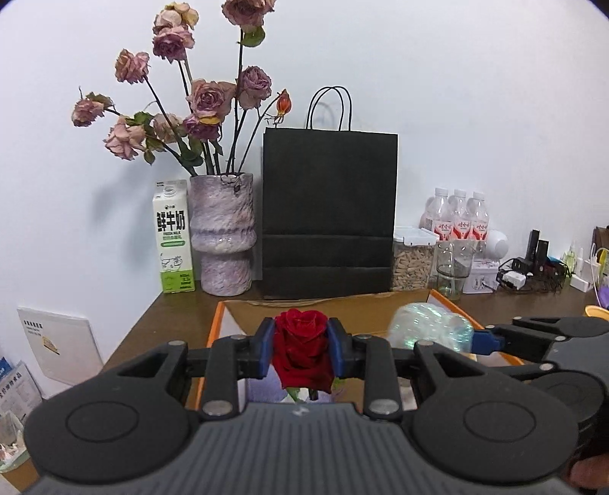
Query: What's the range from the camera to the red rose at <302, 348>? Reply in plain English.
Result: The depth at the red rose at <302, 348> is 13.3 centimeters.
Query: What is the depth value of the milk carton at <173, 236>? Reply in plain English.
Result: Relative to the camera, the milk carton at <173, 236> sits at a depth of 53.8 centimeters.
Query: The black paper bag at <329, 213> is how far from the camera? Reply in plain English.
Result: Looking through the camera, the black paper bag at <329, 213> is about 53.2 centimeters away.
Query: i need the depth for pixel <382, 118>
Reply in plain English.
Result: From where the picture was taken, pixel <382, 118> is about 58.4 centimeters away.
Query: Is the open cardboard box at <243, 316> nearer to the camera than pixel <315, 178>, or the other way round? Reply in plain English.
Result: Between pixel <315, 178> and the open cardboard box at <243, 316>, the one more in the foreground is the open cardboard box at <243, 316>.
